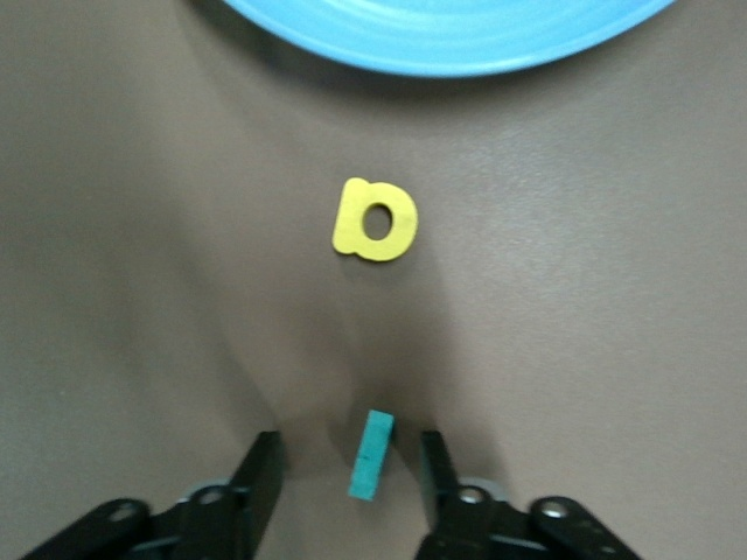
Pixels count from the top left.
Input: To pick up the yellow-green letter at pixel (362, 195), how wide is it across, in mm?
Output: 25 millimetres
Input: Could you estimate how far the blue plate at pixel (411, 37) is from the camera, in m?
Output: 0.134 metres
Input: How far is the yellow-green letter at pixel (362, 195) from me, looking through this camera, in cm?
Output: 14.1 centimetres
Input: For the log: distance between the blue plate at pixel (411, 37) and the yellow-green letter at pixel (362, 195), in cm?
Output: 4.9 centimetres
